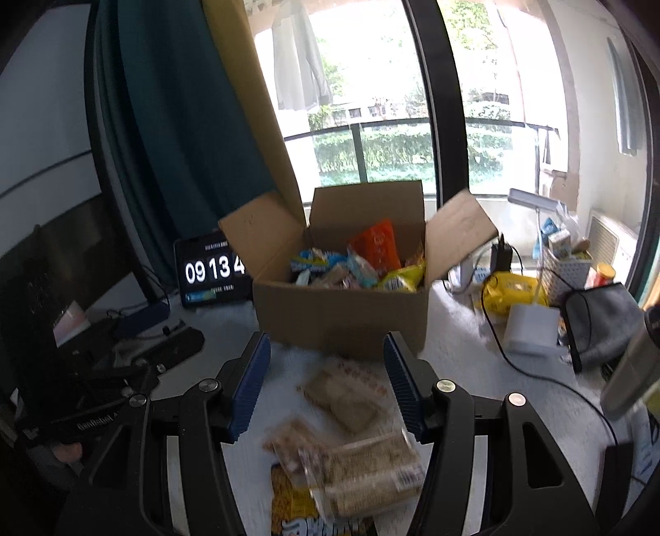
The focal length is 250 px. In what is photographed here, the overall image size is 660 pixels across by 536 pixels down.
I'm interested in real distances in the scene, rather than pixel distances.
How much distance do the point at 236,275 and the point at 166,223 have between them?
11.92 inches

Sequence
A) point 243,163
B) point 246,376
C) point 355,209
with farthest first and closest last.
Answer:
point 355,209
point 243,163
point 246,376

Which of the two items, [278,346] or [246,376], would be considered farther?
[278,346]

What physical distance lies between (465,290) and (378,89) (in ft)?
5.687

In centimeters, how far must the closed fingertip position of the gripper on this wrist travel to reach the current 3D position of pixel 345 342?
25.1

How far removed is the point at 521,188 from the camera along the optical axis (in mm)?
1563

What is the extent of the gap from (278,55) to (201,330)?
4.731 feet

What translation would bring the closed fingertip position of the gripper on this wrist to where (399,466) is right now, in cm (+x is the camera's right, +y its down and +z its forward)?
(7.7, 17.5, 7.4)

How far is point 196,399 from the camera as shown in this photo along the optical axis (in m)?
0.066

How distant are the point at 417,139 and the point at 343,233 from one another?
5.052ft

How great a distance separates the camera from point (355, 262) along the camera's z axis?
43.3cm

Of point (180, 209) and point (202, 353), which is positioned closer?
point (202, 353)

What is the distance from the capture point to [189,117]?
1.416 ft

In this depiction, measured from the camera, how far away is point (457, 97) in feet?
1.246

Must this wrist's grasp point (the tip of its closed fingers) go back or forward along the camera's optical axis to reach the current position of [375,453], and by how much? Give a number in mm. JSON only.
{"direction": "forward", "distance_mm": 94}

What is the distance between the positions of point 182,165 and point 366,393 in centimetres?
60.1

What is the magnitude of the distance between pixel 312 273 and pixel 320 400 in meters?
0.240

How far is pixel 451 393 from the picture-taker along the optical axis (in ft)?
0.225

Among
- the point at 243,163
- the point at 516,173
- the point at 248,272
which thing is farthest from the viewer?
the point at 516,173

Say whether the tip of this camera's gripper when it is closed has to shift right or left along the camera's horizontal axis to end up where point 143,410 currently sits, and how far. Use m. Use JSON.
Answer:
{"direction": "left", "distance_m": 0.058}

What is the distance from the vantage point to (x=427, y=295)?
1.019 ft

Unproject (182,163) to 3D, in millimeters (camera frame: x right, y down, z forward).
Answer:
(-340, -252, 492)

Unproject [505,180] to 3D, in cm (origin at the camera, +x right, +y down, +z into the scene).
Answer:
(144.7, -72.3, 158.9)

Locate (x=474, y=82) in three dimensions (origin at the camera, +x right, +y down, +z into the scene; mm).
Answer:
(1107, -1401, 1267)

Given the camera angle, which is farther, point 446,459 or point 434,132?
point 434,132

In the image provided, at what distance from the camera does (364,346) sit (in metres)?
0.359

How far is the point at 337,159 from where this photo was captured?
1.901 m
